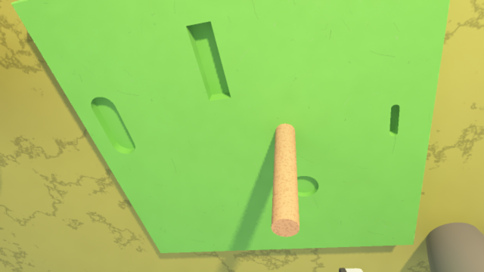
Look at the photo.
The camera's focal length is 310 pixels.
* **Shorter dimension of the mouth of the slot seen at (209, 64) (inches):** 0.5 in
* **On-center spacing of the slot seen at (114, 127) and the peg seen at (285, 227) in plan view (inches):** 4.0 in
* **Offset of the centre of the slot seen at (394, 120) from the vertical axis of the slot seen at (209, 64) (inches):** 4.0 in
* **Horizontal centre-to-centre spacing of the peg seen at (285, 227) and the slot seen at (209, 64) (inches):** 2.2 in
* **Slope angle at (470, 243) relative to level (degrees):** 80 deg
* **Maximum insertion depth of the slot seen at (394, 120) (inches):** 0.2 in
